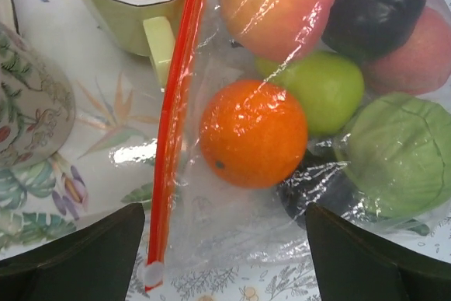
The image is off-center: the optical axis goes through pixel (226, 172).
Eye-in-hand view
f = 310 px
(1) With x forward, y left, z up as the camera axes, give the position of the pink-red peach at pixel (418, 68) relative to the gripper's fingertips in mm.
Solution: 78, -146, 98
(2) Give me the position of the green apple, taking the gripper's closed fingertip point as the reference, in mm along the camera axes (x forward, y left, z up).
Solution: 63, -70, 83
